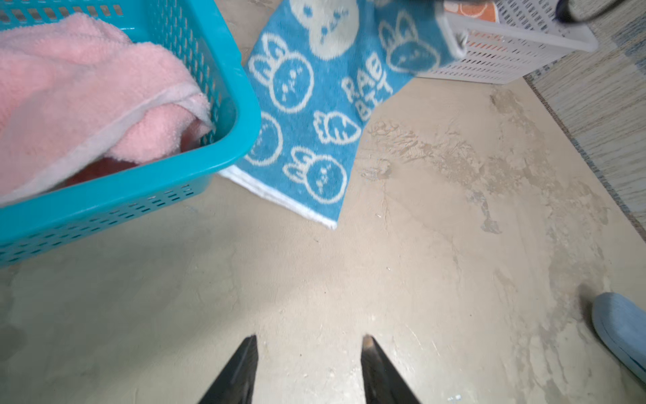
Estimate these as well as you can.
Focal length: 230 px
When pixel 530,366 and pixel 510,239 are compared by camera distance, the farther is pixel 510,239.
A straight line from pixel 530,366 to pixel 578,303 would be 126 millimeters long.
The camera's distance to pixel 159,70 comes out to 108 millimeters.
The distance between the lens and pixel 578,303 is 288 millimeters.
Pixel 261,291 is at a depth of 194 millimeters.
The range from the camera to pixel 491,245 is 283 millimeters.
The camera's distance to pixel 219,189 comes out to 214 millimeters.
